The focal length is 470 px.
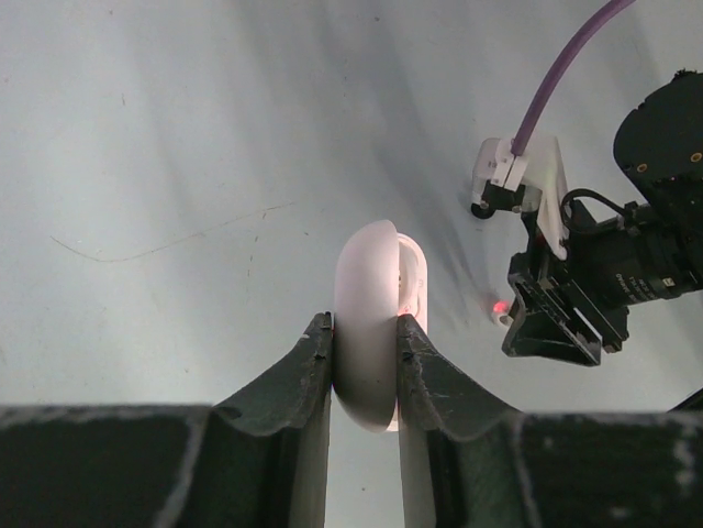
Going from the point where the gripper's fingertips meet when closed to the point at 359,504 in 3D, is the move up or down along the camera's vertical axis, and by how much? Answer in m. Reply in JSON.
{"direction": "down", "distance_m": 0.161}

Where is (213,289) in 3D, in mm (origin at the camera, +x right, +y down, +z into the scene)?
(-98, 19, 344)

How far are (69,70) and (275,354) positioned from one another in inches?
9.65

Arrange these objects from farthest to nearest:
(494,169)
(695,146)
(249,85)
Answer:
(249,85), (494,169), (695,146)

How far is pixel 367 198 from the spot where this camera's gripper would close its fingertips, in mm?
258

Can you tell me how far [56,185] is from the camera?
32.1 centimetres

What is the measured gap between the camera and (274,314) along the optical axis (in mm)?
356

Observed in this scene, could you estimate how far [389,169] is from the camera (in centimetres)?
40.8

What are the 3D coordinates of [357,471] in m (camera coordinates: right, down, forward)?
(0.005, 0.157, 0.358)

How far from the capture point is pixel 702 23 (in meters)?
0.603

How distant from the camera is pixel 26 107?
1.060 ft

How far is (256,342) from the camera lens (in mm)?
348

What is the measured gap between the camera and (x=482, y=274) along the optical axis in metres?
0.423

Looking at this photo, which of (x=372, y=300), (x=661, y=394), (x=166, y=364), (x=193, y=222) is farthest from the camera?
(x=661, y=394)

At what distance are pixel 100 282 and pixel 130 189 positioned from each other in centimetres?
6.7

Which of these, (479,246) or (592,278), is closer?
(592,278)

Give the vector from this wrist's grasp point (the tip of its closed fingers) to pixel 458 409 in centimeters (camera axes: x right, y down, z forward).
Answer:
(1.2, 0.5, -7.3)

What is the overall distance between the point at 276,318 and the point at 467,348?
0.168 m

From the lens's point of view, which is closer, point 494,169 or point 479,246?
point 494,169

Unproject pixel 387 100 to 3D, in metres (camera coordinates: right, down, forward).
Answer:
(0.032, -0.145, 0.418)

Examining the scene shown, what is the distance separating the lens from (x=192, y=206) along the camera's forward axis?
13.72 inches

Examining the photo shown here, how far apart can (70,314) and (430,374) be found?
293 millimetres

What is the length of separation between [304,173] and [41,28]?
20.4cm

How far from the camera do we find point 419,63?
0.436 meters

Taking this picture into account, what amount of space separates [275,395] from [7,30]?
37.1 centimetres

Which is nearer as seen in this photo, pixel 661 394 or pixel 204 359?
pixel 204 359

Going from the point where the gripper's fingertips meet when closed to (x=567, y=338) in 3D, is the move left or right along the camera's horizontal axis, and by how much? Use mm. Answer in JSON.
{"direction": "right", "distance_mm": 148}
